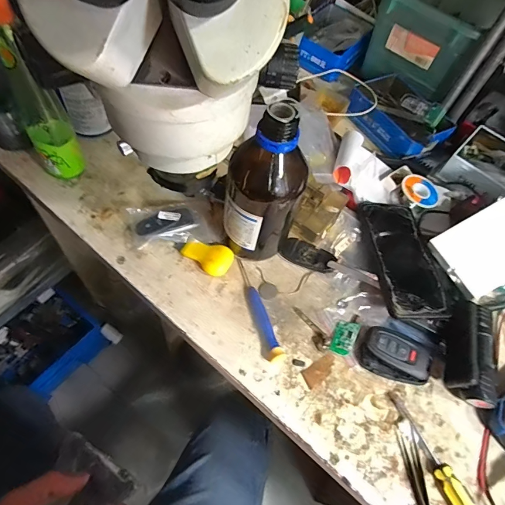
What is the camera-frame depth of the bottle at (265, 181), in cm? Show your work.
Edges: (290, 101), (238, 256)
Actual size across the view: about 16.5 cm
Size in the image = sqrt((290 - 238)^2 + (256 - 101)^2) = 163 px
Focal length: about 360 px
Depth = focal length * actual size / size in the image = 360 * 16.5 / 163 = 36.4 cm
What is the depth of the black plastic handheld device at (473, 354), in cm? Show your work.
Edges: (465, 300), (470, 404)
Actual size across the view: about 10.8 cm
Size in the image = sqrt((470 - 465)^2 + (404 - 300)^2) = 104 px
Depth = focal length * actual size / size in the image = 360 * 10.8 / 104 = 37.4 cm
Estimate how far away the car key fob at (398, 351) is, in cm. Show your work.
Edges: (356, 343), (430, 367)
Actual size across the view: about 8.4 cm
Size in the image = sqrt((430 - 356)^2 + (367 - 343)^2) = 78 px
Depth = focal length * actual size / size in the image = 360 * 8.4 / 78 = 38.8 cm
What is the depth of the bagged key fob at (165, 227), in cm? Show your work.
Edges: (130, 230), (197, 221)
Actual size across the view: about 8.0 cm
Size in the image = sqrt((197 - 130)^2 + (230 - 221)^2) = 68 px
Depth = focal length * actual size / size in the image = 360 * 8.0 / 68 = 42.4 cm
